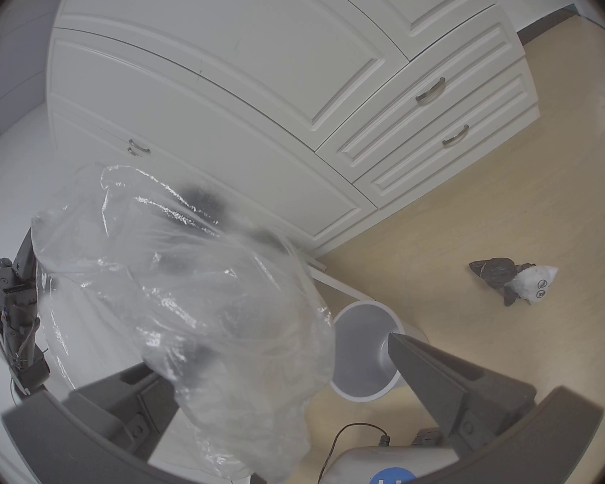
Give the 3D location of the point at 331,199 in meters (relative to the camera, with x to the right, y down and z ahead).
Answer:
(0.116, -0.173, 0.748)

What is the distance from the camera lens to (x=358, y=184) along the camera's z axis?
0.680 m

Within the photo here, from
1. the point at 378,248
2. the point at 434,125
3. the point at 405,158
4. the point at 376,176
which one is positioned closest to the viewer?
the point at 434,125

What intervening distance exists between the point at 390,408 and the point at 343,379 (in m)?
0.223

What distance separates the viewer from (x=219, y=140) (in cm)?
57.3

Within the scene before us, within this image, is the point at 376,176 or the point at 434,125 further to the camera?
the point at 376,176

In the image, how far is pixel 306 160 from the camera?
62.2cm

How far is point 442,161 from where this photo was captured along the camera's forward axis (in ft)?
1.803

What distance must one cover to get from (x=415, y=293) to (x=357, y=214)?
1.308 ft

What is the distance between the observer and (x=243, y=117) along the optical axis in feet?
1.676

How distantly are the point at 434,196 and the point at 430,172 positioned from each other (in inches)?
4.12

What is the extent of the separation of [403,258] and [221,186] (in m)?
0.778

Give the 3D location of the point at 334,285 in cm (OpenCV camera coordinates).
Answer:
(9.9, 13.4, 57.1)

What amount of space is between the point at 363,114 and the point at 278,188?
1.332 feet

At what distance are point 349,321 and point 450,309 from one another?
30.0 cm

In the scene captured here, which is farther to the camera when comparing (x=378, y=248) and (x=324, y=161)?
(x=378, y=248)

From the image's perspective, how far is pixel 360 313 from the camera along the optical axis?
1.518 ft

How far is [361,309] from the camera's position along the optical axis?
0.450 metres

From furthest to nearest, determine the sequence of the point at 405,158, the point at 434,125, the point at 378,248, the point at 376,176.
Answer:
the point at 378,248, the point at 376,176, the point at 405,158, the point at 434,125

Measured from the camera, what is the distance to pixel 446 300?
46.0 cm

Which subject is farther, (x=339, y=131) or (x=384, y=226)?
(x=384, y=226)

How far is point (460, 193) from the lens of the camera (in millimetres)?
549

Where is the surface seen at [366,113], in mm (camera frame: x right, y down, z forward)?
(189, -376, 472)
